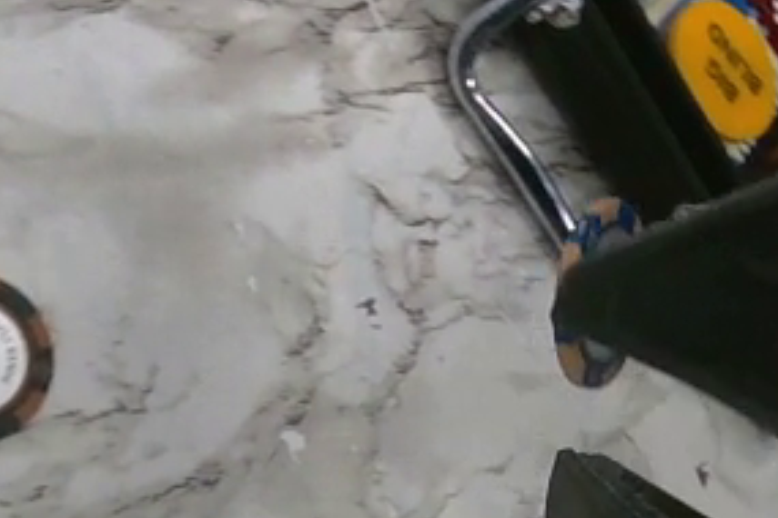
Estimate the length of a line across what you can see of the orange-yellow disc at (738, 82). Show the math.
Physical span ≈ 4.8 cm
Opposite edges: (691, 4), (766, 128)
Span in the image = √((766 − 691)² + (128 − 4)²) = 145 px
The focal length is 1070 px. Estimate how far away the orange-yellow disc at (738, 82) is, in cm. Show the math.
Depth = focal length × physical span ÷ span in the image = 1070 × 4.8 ÷ 145 = 35.4 cm
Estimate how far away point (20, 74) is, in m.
0.260
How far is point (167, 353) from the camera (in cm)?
27.3
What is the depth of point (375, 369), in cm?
30.8
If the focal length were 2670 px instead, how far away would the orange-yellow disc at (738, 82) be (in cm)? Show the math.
Depth = focal length × physical span ÷ span in the image = 2670 × 4.8 ÷ 145 = 88.4 cm
